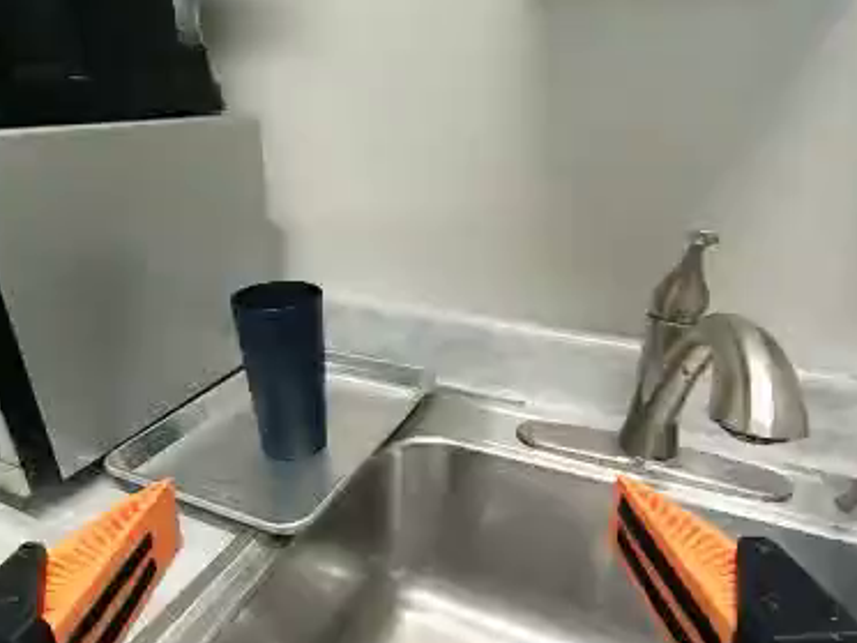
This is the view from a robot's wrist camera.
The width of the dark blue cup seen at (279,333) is 3 inches.
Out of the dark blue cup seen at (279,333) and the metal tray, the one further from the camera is the metal tray.
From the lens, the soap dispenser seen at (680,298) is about 19 inches away.
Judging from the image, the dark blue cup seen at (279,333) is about 7 inches long.
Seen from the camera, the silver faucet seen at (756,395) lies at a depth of 12 inches.
